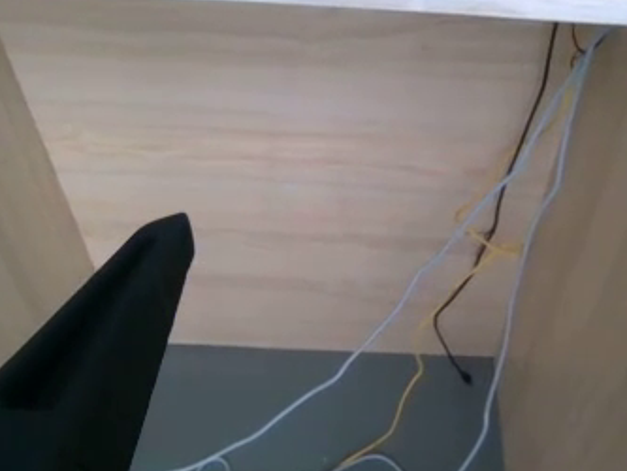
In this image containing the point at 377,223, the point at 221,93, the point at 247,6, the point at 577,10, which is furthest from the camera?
the point at 377,223

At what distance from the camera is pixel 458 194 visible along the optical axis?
0.956m

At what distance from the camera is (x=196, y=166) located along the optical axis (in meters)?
0.982

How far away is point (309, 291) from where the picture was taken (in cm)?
114.8

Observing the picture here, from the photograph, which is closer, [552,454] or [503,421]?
[552,454]

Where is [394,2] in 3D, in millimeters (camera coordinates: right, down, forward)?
(31, -87, 239)

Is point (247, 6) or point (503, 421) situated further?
point (503, 421)

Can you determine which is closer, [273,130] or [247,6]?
[247,6]

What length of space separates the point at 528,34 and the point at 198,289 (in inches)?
28.12

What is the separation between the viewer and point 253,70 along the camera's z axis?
0.858 metres

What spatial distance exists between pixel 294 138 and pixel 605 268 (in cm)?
46.1

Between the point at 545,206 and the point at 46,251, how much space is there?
0.745 meters

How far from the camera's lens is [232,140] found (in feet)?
3.083

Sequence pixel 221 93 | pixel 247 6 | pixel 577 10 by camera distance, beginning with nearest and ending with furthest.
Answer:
pixel 577 10 → pixel 247 6 → pixel 221 93

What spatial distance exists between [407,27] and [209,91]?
0.920 ft

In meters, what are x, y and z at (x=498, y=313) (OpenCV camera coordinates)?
(0.338, 0.143, 1.126)

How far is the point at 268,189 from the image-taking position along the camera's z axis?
996mm

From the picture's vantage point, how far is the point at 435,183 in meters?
0.947

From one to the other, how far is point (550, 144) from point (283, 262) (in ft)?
1.586

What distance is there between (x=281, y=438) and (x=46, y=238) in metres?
0.513

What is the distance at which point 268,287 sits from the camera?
1151 mm

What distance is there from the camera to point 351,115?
88.6cm

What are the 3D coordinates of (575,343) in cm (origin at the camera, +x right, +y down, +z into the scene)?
(32.9, 13.6, 76.2)
